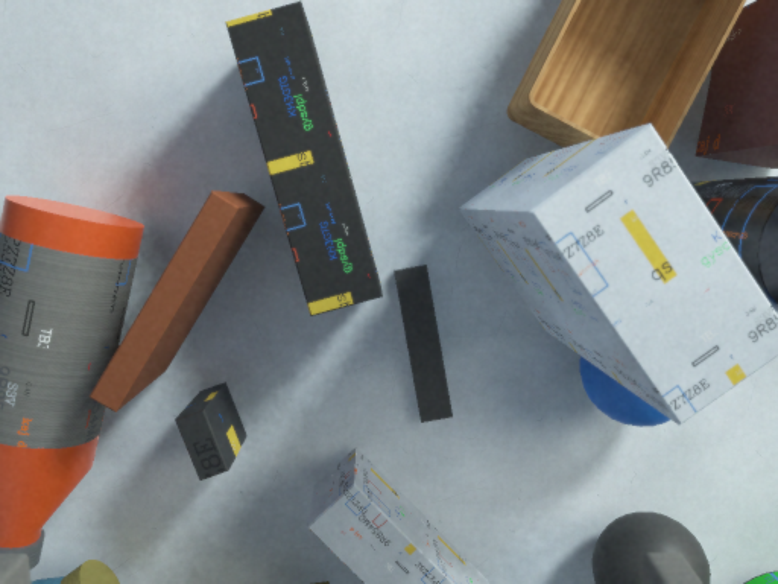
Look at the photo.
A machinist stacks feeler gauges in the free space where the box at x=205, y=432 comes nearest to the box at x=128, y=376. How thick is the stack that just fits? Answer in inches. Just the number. 0.8
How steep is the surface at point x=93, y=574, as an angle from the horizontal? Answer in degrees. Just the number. 90
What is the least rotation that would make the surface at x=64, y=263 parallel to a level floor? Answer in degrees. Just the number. 19
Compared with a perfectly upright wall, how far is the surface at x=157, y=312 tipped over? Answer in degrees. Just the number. 90
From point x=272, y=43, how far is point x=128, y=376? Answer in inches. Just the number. 5.9
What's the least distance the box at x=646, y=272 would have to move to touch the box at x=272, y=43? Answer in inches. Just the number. 1.9
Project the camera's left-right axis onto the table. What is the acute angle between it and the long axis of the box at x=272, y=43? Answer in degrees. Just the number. 75
